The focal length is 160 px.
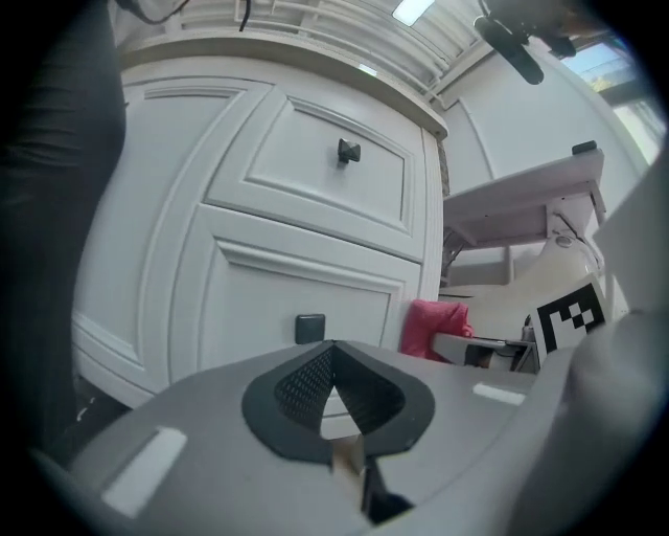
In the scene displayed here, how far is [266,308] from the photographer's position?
0.146 metres

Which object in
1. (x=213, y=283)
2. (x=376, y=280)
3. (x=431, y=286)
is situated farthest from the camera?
(x=431, y=286)

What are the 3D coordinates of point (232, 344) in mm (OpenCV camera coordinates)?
(-103, 81, 133)

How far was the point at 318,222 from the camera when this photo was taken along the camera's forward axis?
16.4 cm

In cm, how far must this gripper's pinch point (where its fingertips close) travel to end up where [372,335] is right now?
9.2

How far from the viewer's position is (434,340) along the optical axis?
15.8 cm

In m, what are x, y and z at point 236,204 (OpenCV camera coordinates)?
(-0.097, -0.060, 0.136)

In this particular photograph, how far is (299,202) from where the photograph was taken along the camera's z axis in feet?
0.518

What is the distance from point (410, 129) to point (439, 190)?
139 millimetres

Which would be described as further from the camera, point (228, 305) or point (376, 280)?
point (376, 280)

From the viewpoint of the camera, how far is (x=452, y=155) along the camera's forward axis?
3.771 feet

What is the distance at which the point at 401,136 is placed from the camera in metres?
0.227

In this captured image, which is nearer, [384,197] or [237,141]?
[237,141]

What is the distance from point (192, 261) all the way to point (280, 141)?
164 millimetres

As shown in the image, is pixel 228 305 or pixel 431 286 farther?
pixel 431 286

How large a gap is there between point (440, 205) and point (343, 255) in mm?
225

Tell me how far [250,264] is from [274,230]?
4.0 cm

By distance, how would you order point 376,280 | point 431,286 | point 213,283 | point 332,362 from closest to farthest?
point 332,362, point 213,283, point 376,280, point 431,286

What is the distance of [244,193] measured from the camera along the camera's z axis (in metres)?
0.138

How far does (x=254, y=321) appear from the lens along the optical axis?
142mm

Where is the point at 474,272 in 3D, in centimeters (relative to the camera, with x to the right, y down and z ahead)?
(84.2, 4.7, 77.6)

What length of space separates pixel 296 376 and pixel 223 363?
0.407 ft

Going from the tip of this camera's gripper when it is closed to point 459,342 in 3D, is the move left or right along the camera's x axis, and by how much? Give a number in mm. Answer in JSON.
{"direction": "right", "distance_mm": 116}

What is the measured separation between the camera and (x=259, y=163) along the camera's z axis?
0.146 metres

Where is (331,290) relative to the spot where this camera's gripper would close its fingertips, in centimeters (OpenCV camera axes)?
(-1.2, -2.6, 6.0)

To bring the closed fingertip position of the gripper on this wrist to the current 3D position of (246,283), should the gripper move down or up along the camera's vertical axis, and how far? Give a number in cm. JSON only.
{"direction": "up", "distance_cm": 3.6}

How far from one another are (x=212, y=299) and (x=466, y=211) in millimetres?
719
